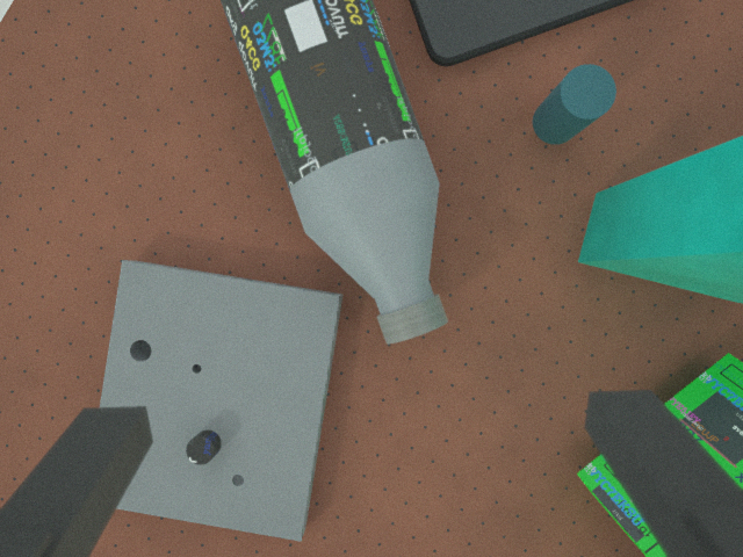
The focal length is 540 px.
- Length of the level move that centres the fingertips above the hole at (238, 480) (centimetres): 10.1
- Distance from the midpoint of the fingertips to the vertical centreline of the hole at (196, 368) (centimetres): 9.3
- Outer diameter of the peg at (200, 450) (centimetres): 1.4
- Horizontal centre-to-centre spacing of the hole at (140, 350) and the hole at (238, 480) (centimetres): 8.1
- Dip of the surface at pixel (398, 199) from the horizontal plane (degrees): 33
